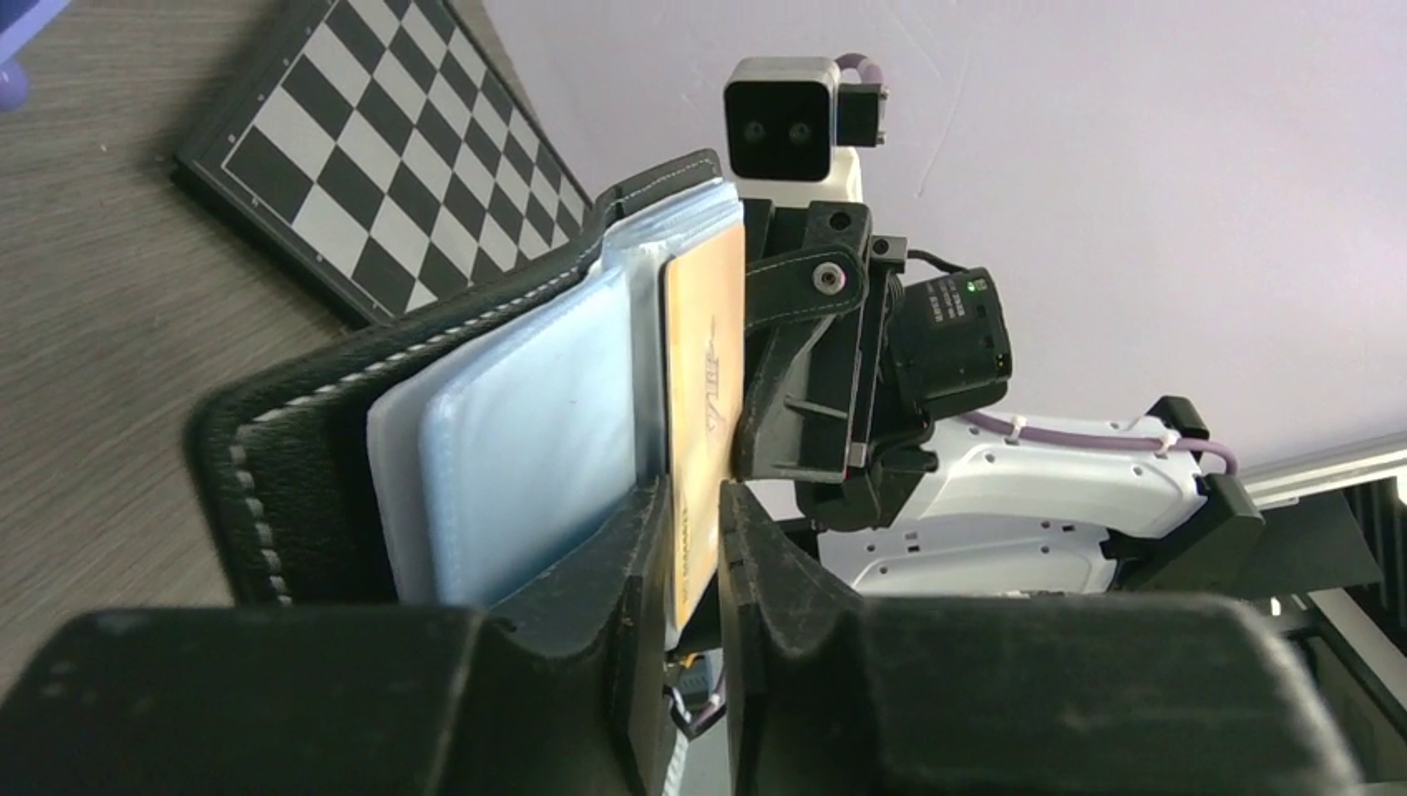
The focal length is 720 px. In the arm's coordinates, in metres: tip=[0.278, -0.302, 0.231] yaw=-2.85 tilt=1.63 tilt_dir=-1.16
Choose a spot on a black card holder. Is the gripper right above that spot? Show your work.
Black card holder: at (276, 431)
Where the gripper would land: (59, 704)
Offset right in the picture ≈ -0.072 m, ignoring height (the point only appears right of the landing spot because of the viewpoint)
Offset up in the picture ≈ -0.043 m, ignoring height (the point only appears above the landing spot because of the viewpoint)
Picture right, in the arm's axes = (cos(yaw), sin(yaw)) = (cos(-2.85), sin(-2.85)) = (-0.958, -0.287)
Picture up, in the arm's axes = (-sin(yaw), cos(yaw)) = (0.287, -0.958)
Move = offset right × picture right + offset up × picture up = -0.072 × (-0.958, -0.287) + (-0.043) × (0.287, -0.958) = (0.057, 0.062) m
New position = tip + move = (0.278, -0.302) + (0.057, 0.062) = (0.335, -0.240) m
Length of the move = √(0.057² + 0.062²) = 0.084 m
Lined up (within 0.02 m)? 0.084 ≥ 0.02, so no
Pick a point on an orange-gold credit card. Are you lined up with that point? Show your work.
Orange-gold credit card: at (701, 286)
Where the gripper would land: (59, 704)
Offset right in the picture ≈ -0.025 m, ignoring height (the point only appears right of the landing spot because of the viewpoint)
Offset up in the picture ≈ 0.031 m
Picture right, in the arm's axes = (cos(yaw), sin(yaw)) = (cos(-2.85), sin(-2.85)) = (-0.958, -0.287)
Picture up, in the arm's axes = (-sin(yaw), cos(yaw)) = (0.287, -0.958)
Move = offset right × picture right + offset up × picture up = -0.025 × (-0.958, -0.287) + 0.031 × (0.287, -0.958) = (0.033, -0.023) m
New position = tip + move = (0.278, -0.302) + (0.033, -0.023) = (0.311, -0.325) m
Length of the move = √(0.033² + (-0.023)²) = 0.040 m
Lined up (within 0.02 m)? 0.040 ≥ 0.02, so no
